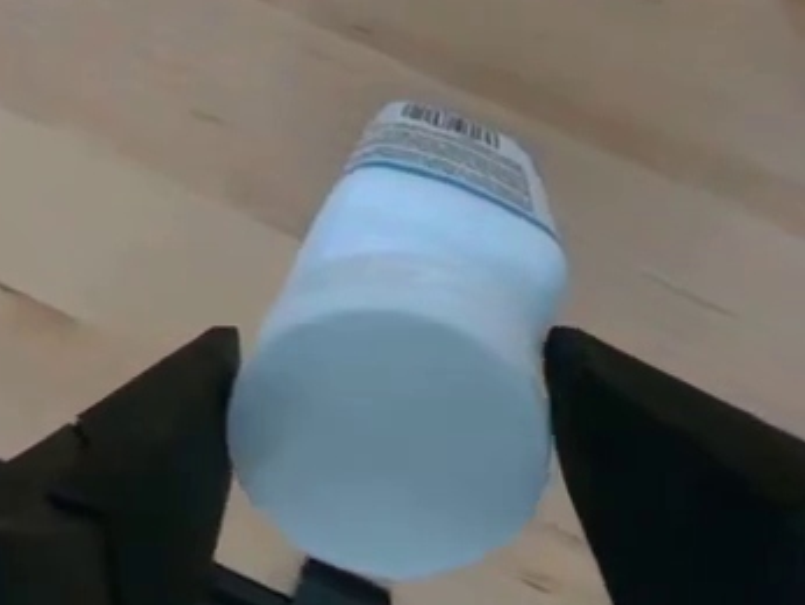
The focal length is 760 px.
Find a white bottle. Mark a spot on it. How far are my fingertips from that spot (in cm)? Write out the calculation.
Where the fingertips would meet: at (403, 355), depth ≈ 10.9 cm
White bottle: at (389, 438), depth ≈ 8.7 cm
Ahead = object depth - fingertip depth = 8.7 - 10.9 = -2.2 cm
Right of the fingertips ≈ -0.4 cm
Down from the fingertips ≈ 0.6 cm
Total distance = √(ahead² + right² + down²) = √((-2.2)² + (-0.4)² + 0.6²) = 2.3 cm
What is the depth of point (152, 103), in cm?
16.8
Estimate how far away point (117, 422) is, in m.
0.074
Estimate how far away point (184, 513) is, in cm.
7.7
